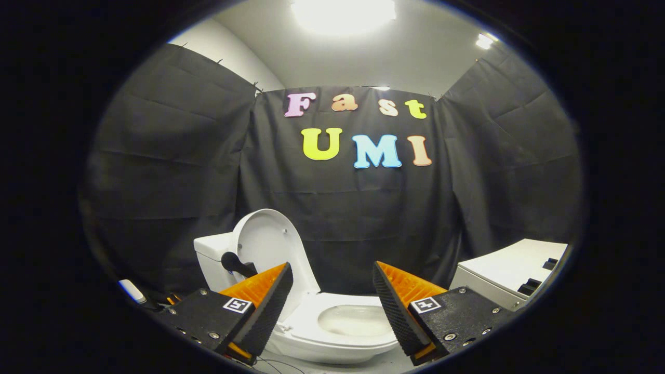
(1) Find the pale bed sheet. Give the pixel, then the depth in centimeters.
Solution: not visible
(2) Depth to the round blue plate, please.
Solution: not visible
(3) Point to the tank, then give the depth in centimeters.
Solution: (210, 254), 28.3 centimetres
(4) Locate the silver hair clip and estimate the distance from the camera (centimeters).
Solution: not found
